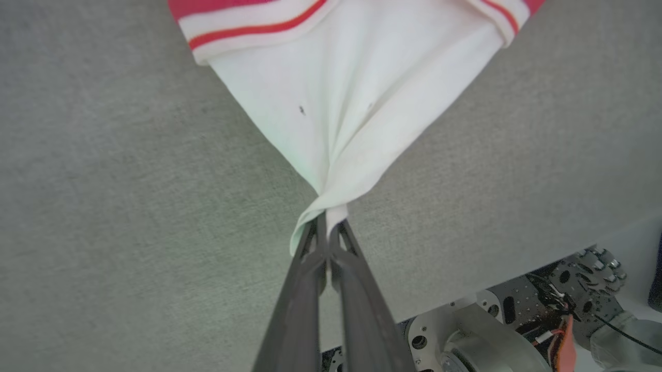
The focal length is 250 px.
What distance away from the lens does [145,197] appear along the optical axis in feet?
0.453

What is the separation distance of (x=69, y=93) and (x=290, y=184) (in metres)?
0.124

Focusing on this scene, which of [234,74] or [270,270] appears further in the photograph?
[270,270]

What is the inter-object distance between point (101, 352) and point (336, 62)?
0.243m

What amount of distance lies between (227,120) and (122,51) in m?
0.062

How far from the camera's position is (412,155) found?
0.145 meters

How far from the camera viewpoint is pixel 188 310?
0.161 meters

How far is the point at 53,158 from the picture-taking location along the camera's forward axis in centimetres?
12.9

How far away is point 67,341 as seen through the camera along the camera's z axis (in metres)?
0.156

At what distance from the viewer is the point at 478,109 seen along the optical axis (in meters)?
0.146

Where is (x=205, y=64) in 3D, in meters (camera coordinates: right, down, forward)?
(-0.064, -0.057, 0.127)

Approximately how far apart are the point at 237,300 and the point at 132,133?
0.117 meters

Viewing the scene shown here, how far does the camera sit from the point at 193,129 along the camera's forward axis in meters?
0.132

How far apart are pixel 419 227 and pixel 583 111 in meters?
0.128

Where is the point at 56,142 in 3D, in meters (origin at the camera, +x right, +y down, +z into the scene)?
(-0.148, -0.018, 0.128)

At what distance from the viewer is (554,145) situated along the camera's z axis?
156mm

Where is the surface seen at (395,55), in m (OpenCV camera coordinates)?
(0.034, -0.064, 0.131)

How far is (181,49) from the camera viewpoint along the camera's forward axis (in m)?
0.125

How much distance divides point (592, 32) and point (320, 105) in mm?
170
